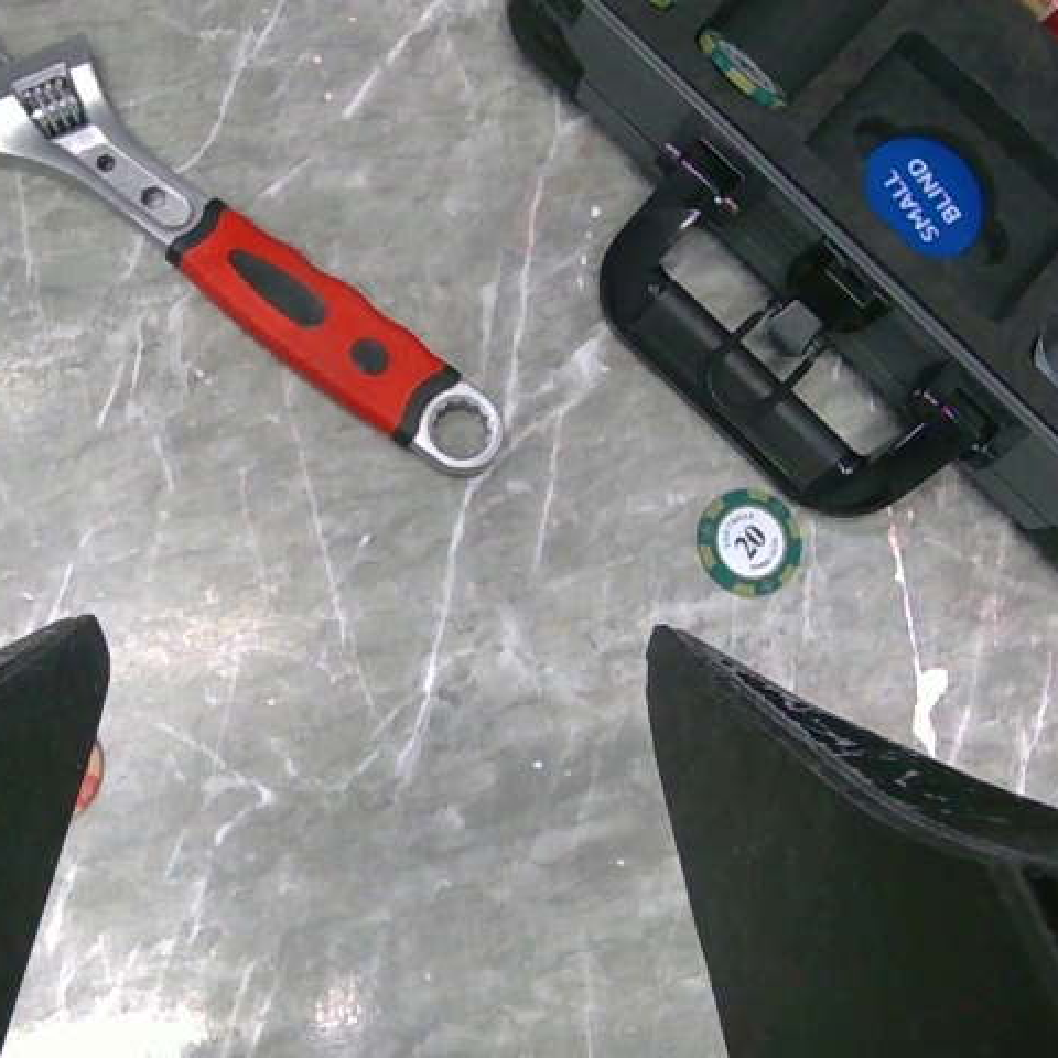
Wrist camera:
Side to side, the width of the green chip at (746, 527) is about 4.0 centimeters.
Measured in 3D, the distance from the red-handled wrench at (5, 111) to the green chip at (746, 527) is 30.4 centimeters.
